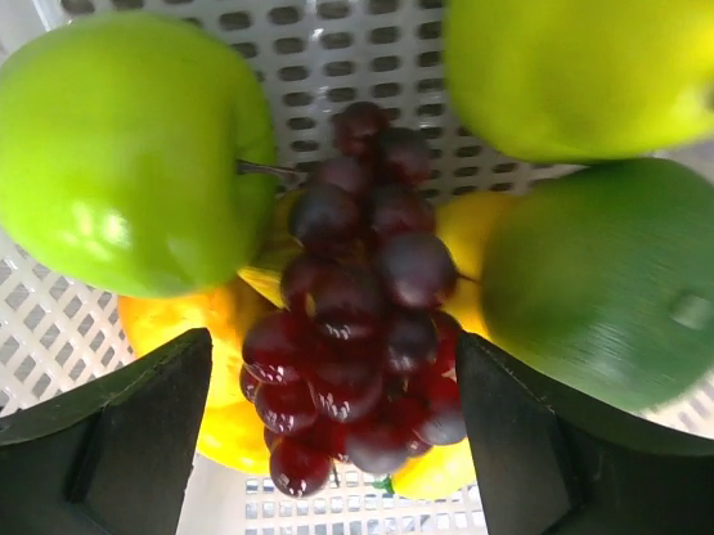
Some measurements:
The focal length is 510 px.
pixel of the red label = not in this picture
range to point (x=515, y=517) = 9.7 centimetres
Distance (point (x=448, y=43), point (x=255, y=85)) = 5.4 centimetres
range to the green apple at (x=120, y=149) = 11.1 centimetres
